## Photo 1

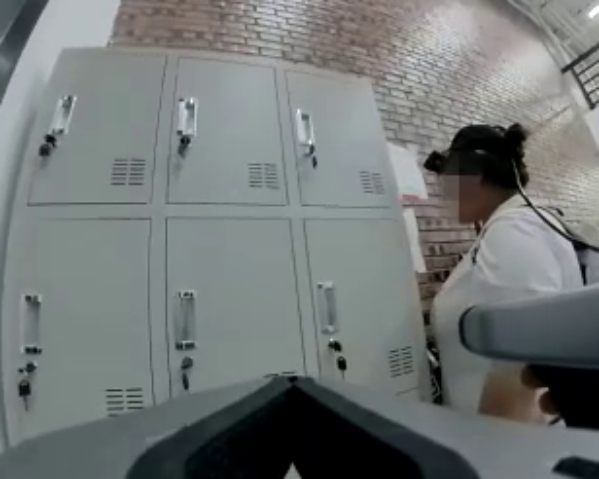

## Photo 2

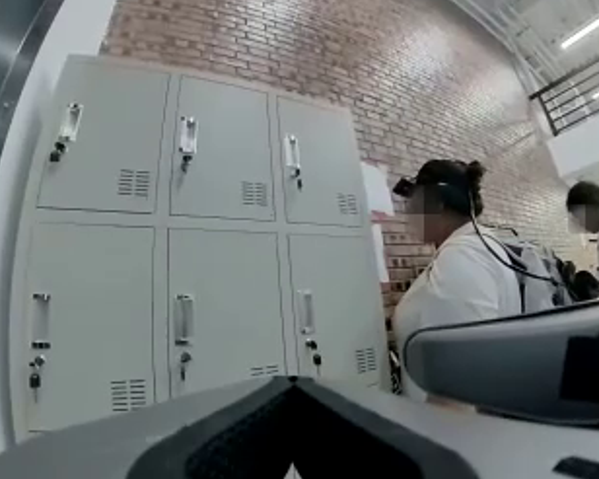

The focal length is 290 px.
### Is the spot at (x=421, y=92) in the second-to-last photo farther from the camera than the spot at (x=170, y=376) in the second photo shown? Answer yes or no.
yes

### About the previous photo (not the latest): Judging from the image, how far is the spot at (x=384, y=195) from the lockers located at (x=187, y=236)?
about 50.1 cm

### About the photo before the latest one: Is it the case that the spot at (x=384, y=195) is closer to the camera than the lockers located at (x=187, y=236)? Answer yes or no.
no

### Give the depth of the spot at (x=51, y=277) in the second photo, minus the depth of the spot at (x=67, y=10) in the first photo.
-10.8 cm

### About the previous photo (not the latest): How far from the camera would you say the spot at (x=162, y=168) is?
about 56.7 cm

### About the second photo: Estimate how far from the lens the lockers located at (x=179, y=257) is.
about 60.4 cm

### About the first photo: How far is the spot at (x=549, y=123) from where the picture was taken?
about 264.6 cm

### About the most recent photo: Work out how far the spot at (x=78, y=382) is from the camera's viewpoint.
about 43.9 cm

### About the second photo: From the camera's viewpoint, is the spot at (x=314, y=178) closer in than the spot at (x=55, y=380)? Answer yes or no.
no

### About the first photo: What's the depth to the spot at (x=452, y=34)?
about 224.6 cm

